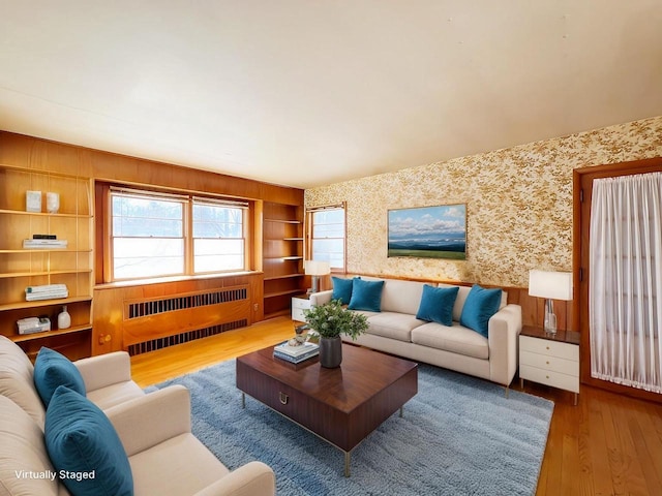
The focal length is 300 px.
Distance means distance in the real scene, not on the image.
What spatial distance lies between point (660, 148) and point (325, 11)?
3.09 m

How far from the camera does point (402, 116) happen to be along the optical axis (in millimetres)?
2553

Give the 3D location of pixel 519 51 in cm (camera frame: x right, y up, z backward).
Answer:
(108, 113, -172)

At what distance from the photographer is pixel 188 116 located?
2561mm

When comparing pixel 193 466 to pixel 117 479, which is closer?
pixel 117 479

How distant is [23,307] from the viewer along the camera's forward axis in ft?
9.71

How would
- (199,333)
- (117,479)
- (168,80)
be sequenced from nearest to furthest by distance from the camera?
(117,479), (168,80), (199,333)

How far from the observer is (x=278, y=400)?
2.13 meters

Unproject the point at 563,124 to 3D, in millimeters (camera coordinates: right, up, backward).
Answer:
(2119, 1128, -2732)

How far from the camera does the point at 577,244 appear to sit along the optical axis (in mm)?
3012

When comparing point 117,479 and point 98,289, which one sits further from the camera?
point 98,289

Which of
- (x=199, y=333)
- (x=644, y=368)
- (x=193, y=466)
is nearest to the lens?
(x=193, y=466)

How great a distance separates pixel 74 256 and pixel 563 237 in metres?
5.34

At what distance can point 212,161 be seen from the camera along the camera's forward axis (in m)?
3.91

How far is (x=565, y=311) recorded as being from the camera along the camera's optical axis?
3.07 metres

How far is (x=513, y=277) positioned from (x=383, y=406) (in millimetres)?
2351

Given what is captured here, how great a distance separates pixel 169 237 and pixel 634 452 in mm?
5138

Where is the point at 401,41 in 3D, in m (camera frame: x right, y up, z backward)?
(0.39, 1.13, -1.65)

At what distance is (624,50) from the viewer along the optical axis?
1.70m

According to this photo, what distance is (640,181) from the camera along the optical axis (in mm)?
2688

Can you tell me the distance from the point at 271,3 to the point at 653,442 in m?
3.61

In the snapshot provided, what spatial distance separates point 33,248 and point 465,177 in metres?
4.84
